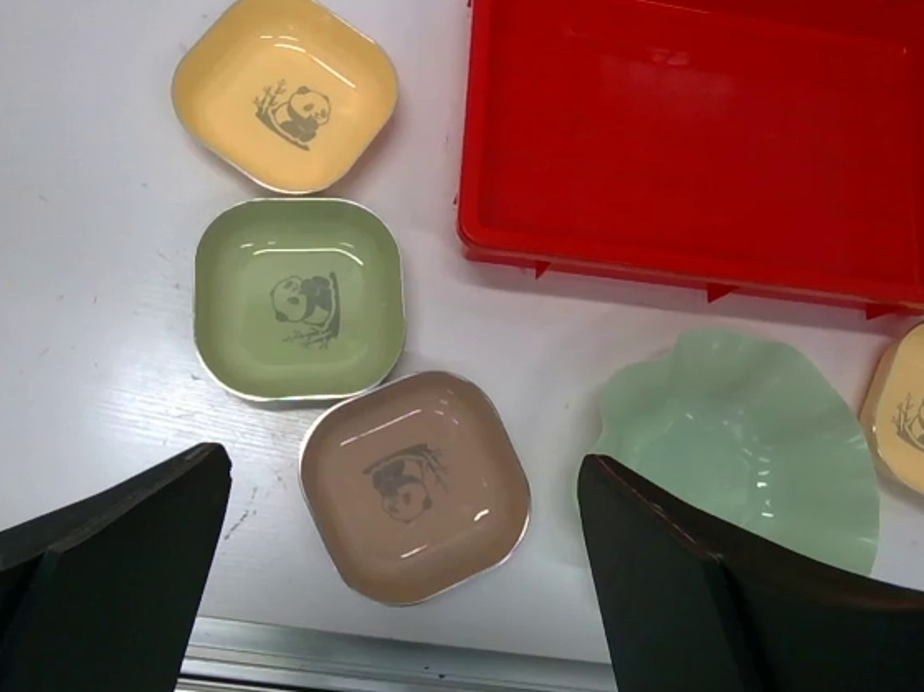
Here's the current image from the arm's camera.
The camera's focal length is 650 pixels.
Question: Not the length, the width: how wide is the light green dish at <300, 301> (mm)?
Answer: 144 mm

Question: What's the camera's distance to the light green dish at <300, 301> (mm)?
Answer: 478 mm

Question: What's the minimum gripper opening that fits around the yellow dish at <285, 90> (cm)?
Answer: 14.1 cm

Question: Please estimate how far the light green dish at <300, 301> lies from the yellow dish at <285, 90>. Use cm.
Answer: 16.9 cm

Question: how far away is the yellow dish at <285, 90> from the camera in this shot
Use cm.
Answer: 49.9 cm

